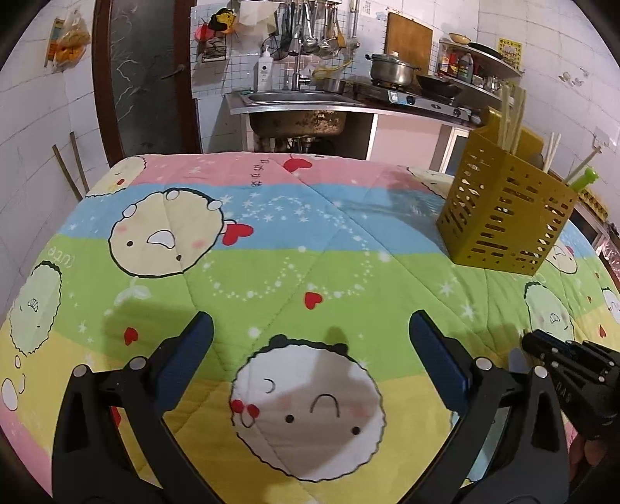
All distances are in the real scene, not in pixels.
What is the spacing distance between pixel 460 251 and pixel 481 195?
6.3 centimetres

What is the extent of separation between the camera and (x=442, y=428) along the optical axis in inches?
4.15

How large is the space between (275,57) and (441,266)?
4.512 feet

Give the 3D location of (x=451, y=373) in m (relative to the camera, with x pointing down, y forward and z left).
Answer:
(0.046, 0.067, -0.051)

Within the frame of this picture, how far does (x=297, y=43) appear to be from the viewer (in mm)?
783

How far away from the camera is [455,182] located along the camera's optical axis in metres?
0.230

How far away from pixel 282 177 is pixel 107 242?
23.2 centimetres

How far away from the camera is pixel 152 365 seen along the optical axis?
6.5 centimetres

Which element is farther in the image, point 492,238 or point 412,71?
point 412,71

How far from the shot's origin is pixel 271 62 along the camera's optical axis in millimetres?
1014

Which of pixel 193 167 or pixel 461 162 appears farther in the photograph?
pixel 193 167

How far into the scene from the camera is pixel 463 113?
1.124 m

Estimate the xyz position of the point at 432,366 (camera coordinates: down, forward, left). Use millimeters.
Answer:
(51, 83, -52)

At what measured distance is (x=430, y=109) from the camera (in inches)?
40.67

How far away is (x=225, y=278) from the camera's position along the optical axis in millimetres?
184

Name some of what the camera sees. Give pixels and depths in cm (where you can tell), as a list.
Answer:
- quilt [271,247]: 21.3 cm
- dark door [147,77]: 85.7 cm
- pot [391,69]: 94.9 cm
- steel sink [295,100]

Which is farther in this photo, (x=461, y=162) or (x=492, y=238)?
(x=461, y=162)

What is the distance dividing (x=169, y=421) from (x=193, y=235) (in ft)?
0.555
